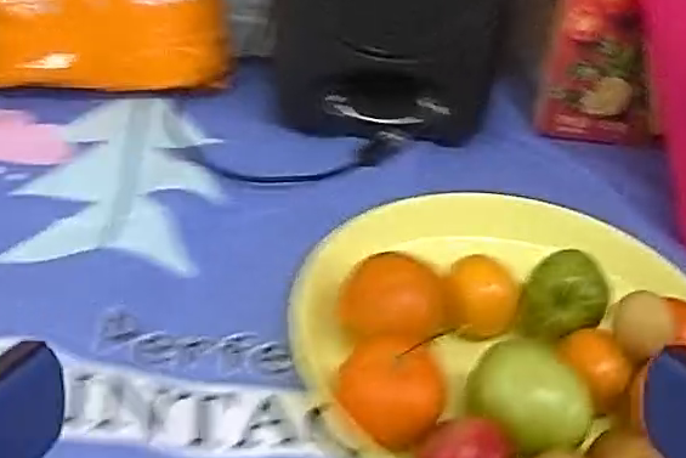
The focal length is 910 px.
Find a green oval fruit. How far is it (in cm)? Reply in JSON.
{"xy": [562, 298], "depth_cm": 34.2}
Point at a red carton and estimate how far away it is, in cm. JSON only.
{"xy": [576, 18], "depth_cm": 48.2}
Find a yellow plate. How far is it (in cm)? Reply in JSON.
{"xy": [441, 227], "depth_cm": 41.0}
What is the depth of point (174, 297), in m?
0.36
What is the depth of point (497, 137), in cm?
50.6
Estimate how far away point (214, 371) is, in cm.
32.5
